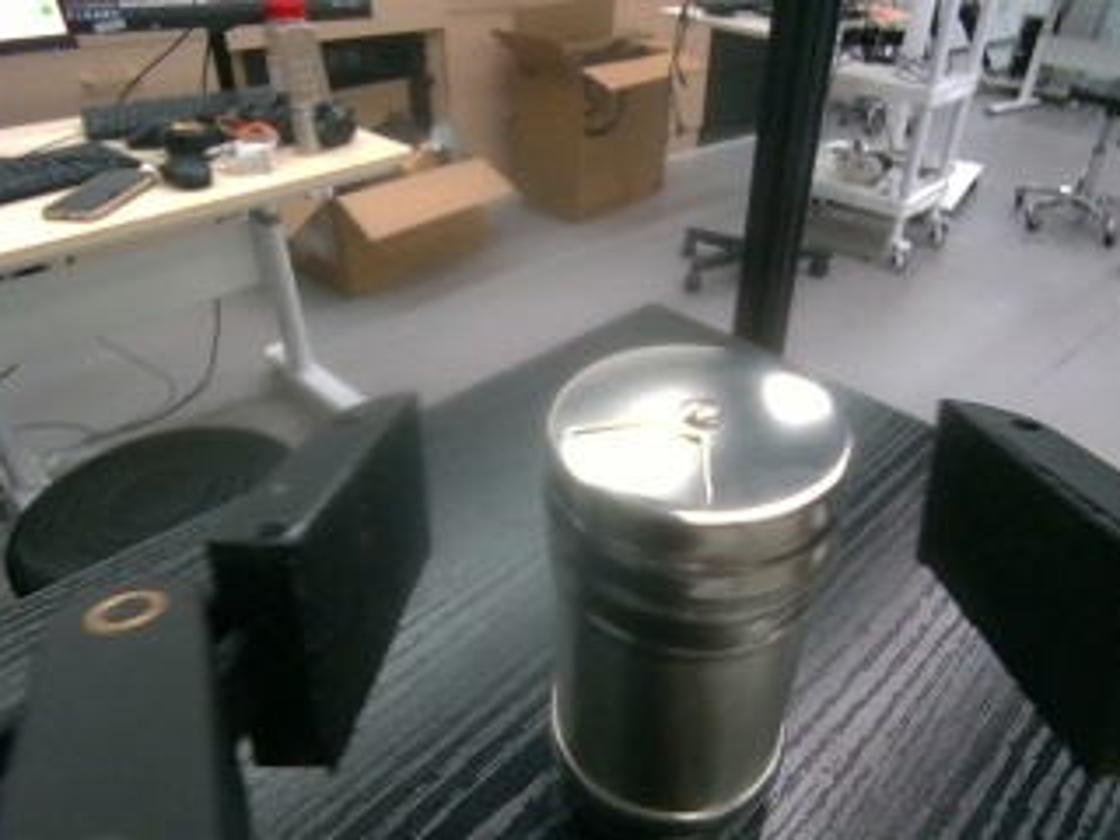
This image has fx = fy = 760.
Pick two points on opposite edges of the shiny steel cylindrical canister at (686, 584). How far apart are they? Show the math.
Real size ≈ 3.3 cm
Edge pixels: (557, 578), (808, 591)
Size in pixels = √((808 − 557)² + (591 − 578)²) = 251 px
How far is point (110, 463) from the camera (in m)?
0.923
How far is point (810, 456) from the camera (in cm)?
9.3
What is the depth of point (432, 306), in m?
2.135
